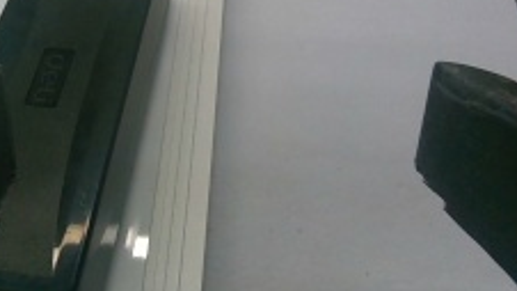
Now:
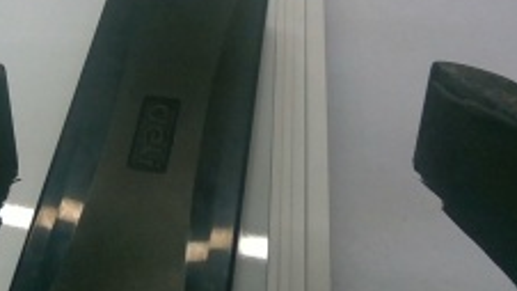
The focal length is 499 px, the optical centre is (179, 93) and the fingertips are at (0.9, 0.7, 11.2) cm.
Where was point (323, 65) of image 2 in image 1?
[218, 30]
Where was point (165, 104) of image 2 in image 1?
[62, 54]
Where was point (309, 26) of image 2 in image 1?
out of view
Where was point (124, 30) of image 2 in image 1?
out of view
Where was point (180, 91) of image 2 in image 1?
[75, 43]
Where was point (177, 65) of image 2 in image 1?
[74, 23]
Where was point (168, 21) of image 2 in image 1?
out of view
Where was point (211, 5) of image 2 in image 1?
out of view
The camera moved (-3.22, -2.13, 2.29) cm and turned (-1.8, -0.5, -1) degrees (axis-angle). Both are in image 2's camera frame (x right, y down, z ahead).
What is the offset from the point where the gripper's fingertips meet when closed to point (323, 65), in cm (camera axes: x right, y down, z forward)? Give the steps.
Match in image 1: (218, 30)
Lens distortion: small
With the camera's turn undone = (218, 30) rotated by (1.8, 0.5, 1) degrees = (224, 15)
Disparity in x = 224 - 323 = -99 px
Pixels from centre = 224 - 179 = 45 px
Depth = (focal length × move right - pixels from centre × move ahead) / disparity = (499 × (-3.22) - 45 × 2.29) / (-99) = (-1606.78 - 103.05) / (-99) = -1709.83 / (-99) = 17.3 cm
Right of the camera = (x - centre x) × depth / focal length = (323 - 179) × 17.3 / 499 = 5.0 cm
Down from the camera = (y - centre y) × depth / focal length = (65 - 93) × 17.3 / 499 = -1.0 cm
Offset = (right, down, depth) - fingertips = (5.0, -1.0, 17.3) - (0.9, 0.7, 11.2) = (4.1, -1.7, 6.1) cm
Between the fingers? no
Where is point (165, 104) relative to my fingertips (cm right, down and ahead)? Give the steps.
Match in image 1: (62, 54)
Lens distortion: small
With the camera's turn undone = (62, 54) rotated by (1.8, 0.5, 1) degrees = (67, 36)
Disparity in x = 67 - 165 = -98 px
Pixels from centre = 67 - 179 = -112 px
Depth = (focal length × move right - pixels from centre × move ahead) / disparity = (499 × (-3.22) - (-112) × 2.29) / (-98) = (-1606.78 - (-256.48)) / (-98) = -1350.3 / (-98) = 13.8 cm
Right of the camera = (x - centre x) × depth / focal length = (165 - 179) × 13.8 / 499 = -0.4 cm
Down from the camera = (y - centre y) × depth / focal length = (104 - 93) × 13.8 / 499 = 0.3 cm
Offset = (right, down, depth) - fingertips = (-0.4, 0.3, 13.8) - (0.9, 0.7, 11.2) = (-1.3, -0.4, 2.6) cm
Between the fingers? no
